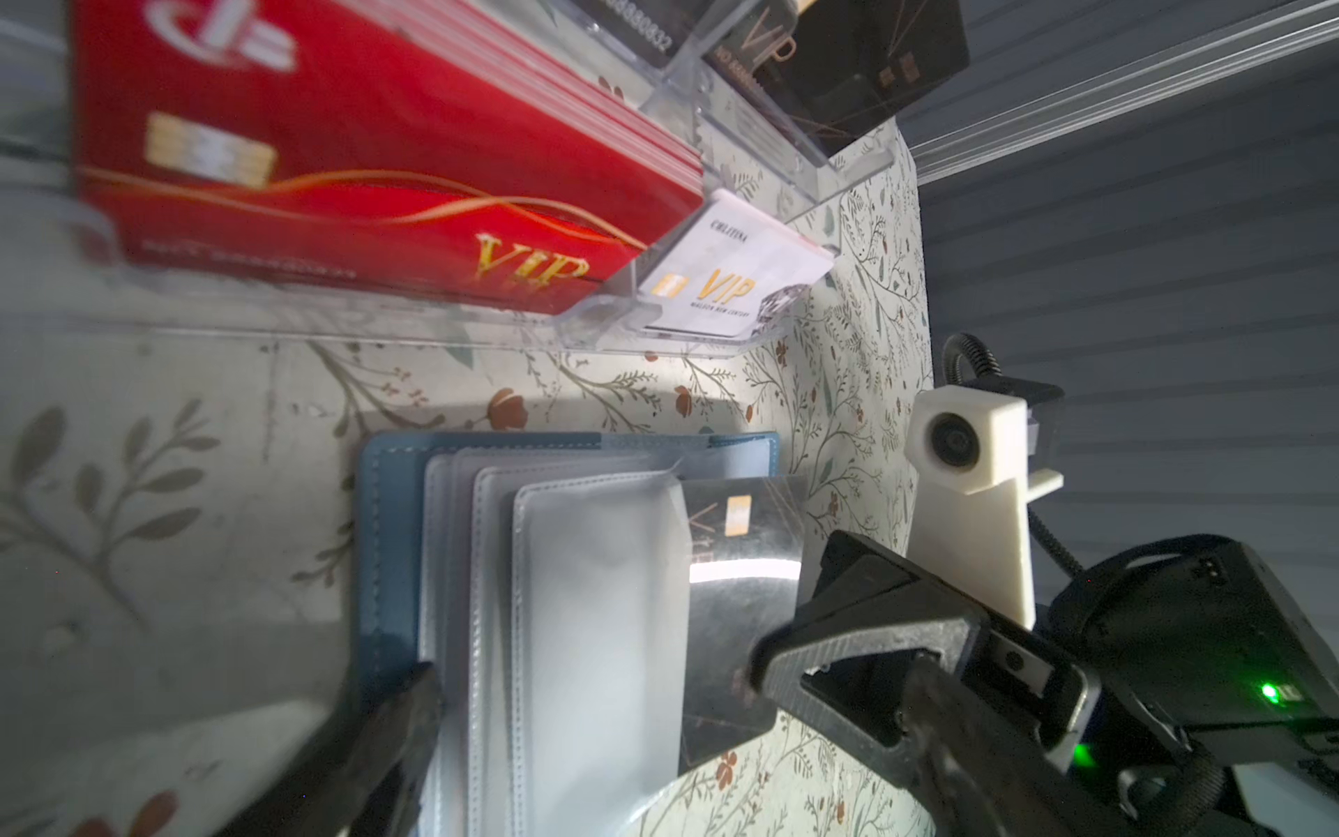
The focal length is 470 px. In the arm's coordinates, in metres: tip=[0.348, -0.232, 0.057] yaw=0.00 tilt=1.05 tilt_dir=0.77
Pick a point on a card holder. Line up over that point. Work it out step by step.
Card holder: at (602, 545)
Going straight down, the gripper lands at: (576, 665)
Error right in the image ≈ 0.004 m
Error up in the image ≈ 0.025 m
Image right, in the arm's axes = (cos(yaw), sin(yaw)) = (cos(0.00), sin(0.00)) = (1.000, 0.000)
Image up, in the arm's axes = (-sin(yaw), cos(yaw)) = (0.000, 1.000)
Move = error right × image right + error up × image up = 0.004 × (1.000, 0.000) + 0.025 × (0.000, 1.000) = (0.004, 0.025) m
Target = tip + move = (0.348, -0.232) + (0.004, 0.025) = (0.352, -0.207) m
Length of the move = √(0.004² + 0.025²) = 0.025 m
Lined up already (within 0.02 m)? 0.025 ≥ 0.02, so no
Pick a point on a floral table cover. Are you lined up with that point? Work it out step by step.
Floral table cover: at (178, 448)
Going straight down, the gripper lands at: (576, 665)
Error right in the image ≈ -0.069 m
Error up in the image ≈ 0.042 m
Image right, in the arm's axes = (cos(yaw), sin(yaw)) = (cos(0.00), sin(0.00)) = (1.000, 0.000)
Image up, in the arm's axes = (-sin(yaw), cos(yaw)) = (0.000, 1.000)
Move = error right × image right + error up × image up = -0.069 × (1.000, 0.000) + 0.042 × (0.000, 1.000) = (-0.069, 0.042) m
Target = tip + move = (0.348, -0.232) + (-0.069, 0.042) = (0.279, -0.190) m
Length of the move = √((-0.069)² + 0.042²) = 0.081 m
Lined up (within 0.02 m)? 0.081 ≥ 0.02, so no
